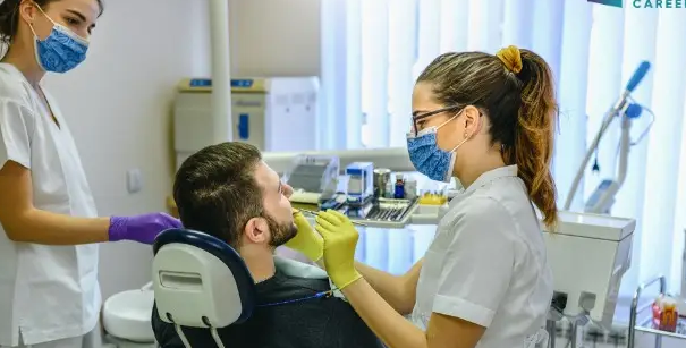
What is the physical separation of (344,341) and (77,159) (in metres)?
0.89

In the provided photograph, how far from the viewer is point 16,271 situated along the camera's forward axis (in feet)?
5.66

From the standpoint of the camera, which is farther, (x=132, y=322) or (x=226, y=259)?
(x=132, y=322)

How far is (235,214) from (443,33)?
5.97 feet

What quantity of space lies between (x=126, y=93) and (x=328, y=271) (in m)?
1.91

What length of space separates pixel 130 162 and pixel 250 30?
0.85 metres

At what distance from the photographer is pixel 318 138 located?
10.8ft

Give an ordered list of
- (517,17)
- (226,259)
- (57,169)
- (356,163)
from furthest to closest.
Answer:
(517,17), (356,163), (57,169), (226,259)

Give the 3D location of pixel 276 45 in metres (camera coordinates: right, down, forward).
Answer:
(-0.30, -0.58, 3.37)

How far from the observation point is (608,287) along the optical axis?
1839 millimetres

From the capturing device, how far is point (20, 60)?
5.76 ft

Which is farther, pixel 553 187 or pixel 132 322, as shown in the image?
pixel 132 322

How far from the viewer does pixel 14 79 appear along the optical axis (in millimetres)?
1693

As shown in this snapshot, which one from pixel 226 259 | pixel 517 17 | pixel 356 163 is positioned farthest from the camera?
pixel 517 17

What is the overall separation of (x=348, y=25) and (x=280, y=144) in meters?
0.58

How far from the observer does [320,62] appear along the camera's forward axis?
328 cm

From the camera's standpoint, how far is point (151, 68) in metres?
3.10

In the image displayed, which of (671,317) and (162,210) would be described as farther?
(162,210)

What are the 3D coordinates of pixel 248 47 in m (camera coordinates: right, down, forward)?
(-0.43, -0.58, 3.42)

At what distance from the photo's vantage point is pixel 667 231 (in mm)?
2726

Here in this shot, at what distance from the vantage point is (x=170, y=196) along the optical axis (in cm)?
322

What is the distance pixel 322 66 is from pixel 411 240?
85 cm

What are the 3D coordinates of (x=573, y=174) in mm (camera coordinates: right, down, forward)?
(886, 0, 2841)
